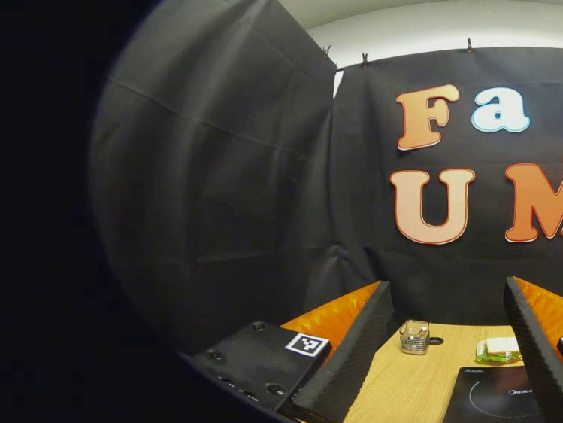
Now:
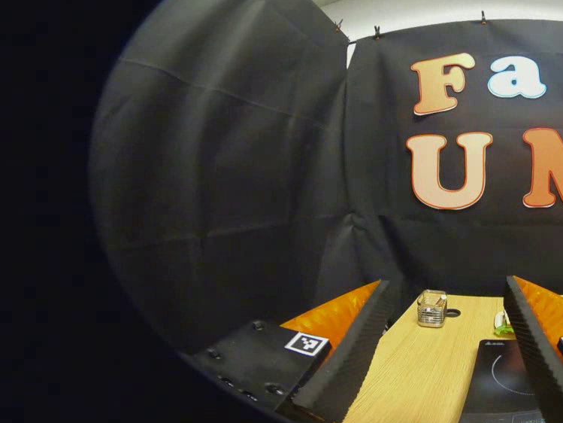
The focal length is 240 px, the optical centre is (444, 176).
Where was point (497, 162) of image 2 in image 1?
[479, 199]
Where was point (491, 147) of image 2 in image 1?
[473, 184]
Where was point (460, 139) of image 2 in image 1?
[443, 175]
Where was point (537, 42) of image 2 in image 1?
[523, 72]
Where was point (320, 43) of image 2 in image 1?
[307, 71]
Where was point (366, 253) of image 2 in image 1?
[351, 283]
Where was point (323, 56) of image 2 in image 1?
[310, 85]
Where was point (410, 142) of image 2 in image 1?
[394, 177]
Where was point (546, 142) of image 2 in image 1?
[528, 178]
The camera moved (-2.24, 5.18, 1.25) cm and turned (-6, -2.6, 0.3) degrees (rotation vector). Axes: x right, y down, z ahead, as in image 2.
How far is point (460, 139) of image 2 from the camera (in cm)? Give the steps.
Same point in image 1: (443, 175)
Lens distortion: too large to triangulate
Depth by eye ≈ 86.8 cm
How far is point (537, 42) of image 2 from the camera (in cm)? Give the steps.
Same point in image 1: (523, 72)
Lens distortion: too large to triangulate
Depth by eye ≈ 83.3 cm
